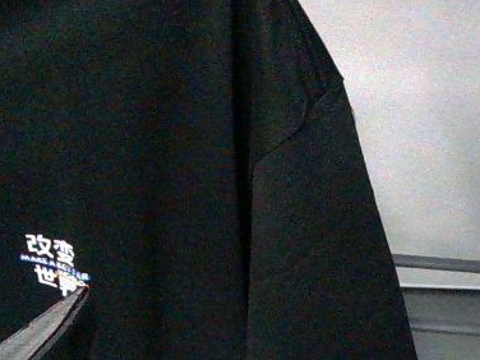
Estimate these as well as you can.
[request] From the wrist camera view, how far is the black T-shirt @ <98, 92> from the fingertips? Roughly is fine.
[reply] 18 cm
